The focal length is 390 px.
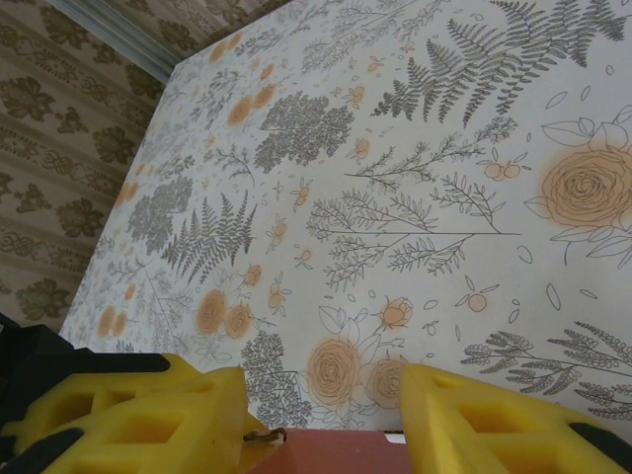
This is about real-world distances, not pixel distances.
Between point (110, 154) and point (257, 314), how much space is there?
1.744ft

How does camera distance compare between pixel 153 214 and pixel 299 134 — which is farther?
pixel 153 214

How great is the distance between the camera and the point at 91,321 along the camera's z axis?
1.652 ft

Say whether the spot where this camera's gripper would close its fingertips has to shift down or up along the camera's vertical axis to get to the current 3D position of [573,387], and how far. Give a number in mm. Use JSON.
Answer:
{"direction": "down", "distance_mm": 28}

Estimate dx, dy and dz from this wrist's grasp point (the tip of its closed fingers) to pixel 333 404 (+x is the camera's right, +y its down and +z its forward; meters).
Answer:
(0.007, 0.065, 0.138)

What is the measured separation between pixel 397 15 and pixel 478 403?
343 millimetres

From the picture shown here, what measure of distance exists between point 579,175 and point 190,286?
33.0cm

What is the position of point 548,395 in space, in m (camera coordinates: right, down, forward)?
(0.100, 0.069, 0.166)

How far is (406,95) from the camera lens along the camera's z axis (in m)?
0.288

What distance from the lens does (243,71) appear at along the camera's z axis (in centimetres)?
48.4

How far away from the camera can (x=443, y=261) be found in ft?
0.723

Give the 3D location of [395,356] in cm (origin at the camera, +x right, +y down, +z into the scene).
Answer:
(4.3, 6.8, 21.8)

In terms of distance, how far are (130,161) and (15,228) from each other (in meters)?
0.210

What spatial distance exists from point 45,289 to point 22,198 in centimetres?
14.7

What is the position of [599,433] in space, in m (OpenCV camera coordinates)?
(0.044, 0.031, 0.060)

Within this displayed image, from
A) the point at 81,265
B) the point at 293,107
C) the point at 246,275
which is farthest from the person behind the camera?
the point at 81,265

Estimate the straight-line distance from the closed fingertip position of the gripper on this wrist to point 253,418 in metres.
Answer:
0.030

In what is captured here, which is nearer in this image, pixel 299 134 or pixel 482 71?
pixel 482 71

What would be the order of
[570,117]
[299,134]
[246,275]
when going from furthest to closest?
[299,134] → [246,275] → [570,117]

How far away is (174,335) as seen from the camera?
368 millimetres

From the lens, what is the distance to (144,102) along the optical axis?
2.343 ft

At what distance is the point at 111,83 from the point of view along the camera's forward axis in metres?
0.671

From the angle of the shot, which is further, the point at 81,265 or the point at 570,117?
the point at 81,265

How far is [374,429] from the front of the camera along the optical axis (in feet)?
0.686

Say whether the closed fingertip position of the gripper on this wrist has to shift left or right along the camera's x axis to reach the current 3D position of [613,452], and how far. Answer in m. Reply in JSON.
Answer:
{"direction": "right", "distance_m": 0.042}

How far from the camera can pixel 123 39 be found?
0.661 meters

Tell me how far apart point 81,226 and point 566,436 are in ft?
2.408
